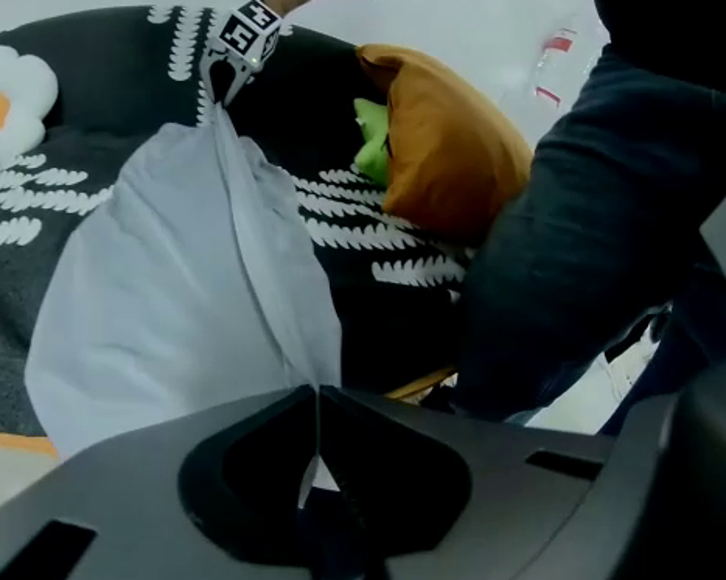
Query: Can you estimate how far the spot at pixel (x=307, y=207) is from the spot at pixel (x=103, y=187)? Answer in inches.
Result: Estimated: 11.7 inches.
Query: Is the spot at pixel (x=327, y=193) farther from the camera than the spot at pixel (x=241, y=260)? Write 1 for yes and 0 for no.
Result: 1
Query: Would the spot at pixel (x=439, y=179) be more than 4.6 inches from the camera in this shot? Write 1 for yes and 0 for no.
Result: 1
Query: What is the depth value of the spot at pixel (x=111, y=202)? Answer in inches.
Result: Looks like 6.0 inches.
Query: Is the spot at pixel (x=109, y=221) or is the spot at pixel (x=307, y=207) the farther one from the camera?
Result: the spot at pixel (x=307, y=207)
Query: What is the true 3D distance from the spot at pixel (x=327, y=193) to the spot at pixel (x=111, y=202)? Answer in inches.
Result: It comes to 12.4 inches.
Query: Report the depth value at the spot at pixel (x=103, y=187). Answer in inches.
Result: Around 7.0 inches.
